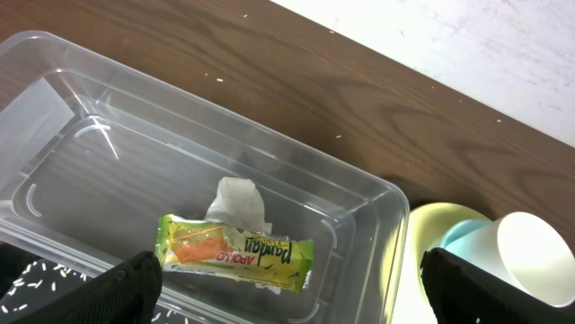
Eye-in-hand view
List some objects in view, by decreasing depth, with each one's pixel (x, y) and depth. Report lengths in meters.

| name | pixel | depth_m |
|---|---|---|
| yellow plate | [428, 223] | 0.335 |
| light blue cup | [463, 228] | 0.293 |
| clear plastic container | [94, 148] | 0.290 |
| white crumpled tissue | [237, 202] | 0.267 |
| white cup | [521, 249] | 0.247 |
| yellow green snack packet | [221, 249] | 0.243 |

